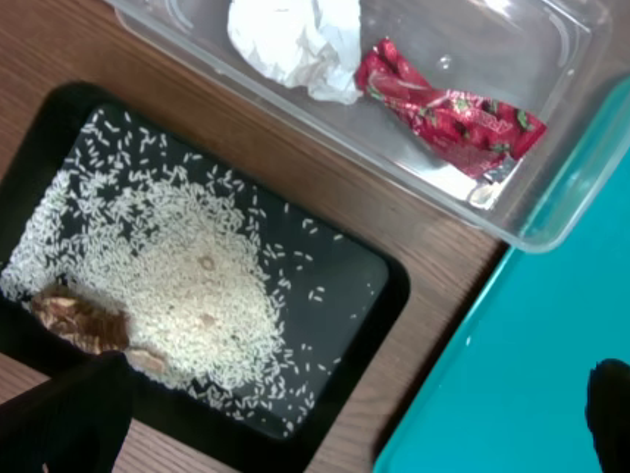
What's the distance to the red wrapper from the camera position, in cm? Answer: 30.8 cm
Is the separation between the black tray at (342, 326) and the tool tip below 50 cm? Answer: yes
Where does the red wrapper sit, left or right, with respect to the gripper? Answer: right
find the forward offset of the white tissue from the fingertips along the approach axis
[cm] Answer: 25.7 cm
